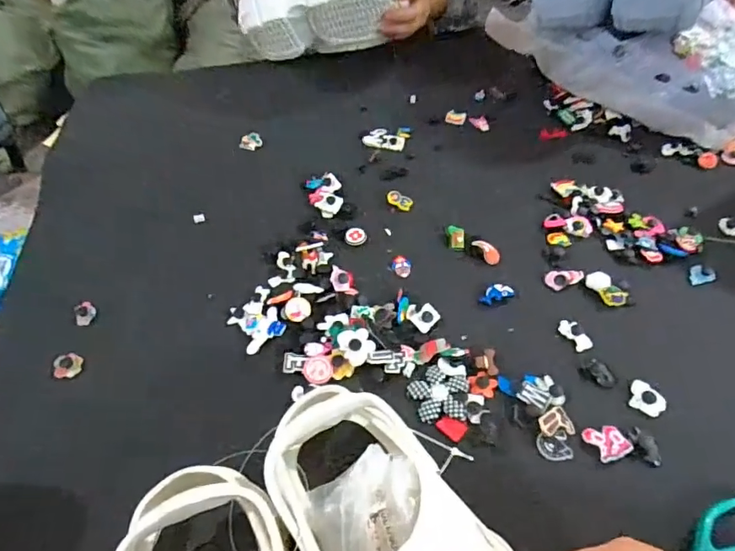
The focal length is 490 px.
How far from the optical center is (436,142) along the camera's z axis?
0.689 m

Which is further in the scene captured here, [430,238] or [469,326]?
[430,238]

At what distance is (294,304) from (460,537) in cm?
27.2

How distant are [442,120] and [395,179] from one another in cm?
15.7

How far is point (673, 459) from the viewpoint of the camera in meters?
0.376

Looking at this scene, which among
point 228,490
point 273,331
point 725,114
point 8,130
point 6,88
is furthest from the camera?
point 6,88

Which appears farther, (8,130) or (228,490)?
(8,130)

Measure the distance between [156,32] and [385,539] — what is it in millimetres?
2408

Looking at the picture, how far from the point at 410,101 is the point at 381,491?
0.619 metres

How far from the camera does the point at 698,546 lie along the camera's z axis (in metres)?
0.330

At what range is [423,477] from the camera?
29.3 cm

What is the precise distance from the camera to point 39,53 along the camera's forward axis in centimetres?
207.2

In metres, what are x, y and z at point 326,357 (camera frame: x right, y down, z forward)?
(-0.038, 0.075, 0.446)

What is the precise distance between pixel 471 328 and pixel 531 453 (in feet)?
0.410

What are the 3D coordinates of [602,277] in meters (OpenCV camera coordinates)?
(0.239, 0.002, 0.494)

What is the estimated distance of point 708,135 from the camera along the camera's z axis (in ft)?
2.057

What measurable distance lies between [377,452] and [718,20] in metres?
0.720

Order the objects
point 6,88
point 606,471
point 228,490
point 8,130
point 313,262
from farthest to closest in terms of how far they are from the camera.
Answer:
point 6,88 → point 8,130 → point 313,262 → point 606,471 → point 228,490

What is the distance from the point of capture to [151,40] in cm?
214.3

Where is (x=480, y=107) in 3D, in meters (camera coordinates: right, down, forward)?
(0.171, -0.255, 0.736)

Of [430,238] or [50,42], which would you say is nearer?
[430,238]

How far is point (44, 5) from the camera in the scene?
6.715 feet

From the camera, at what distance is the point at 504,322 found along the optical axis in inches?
18.58
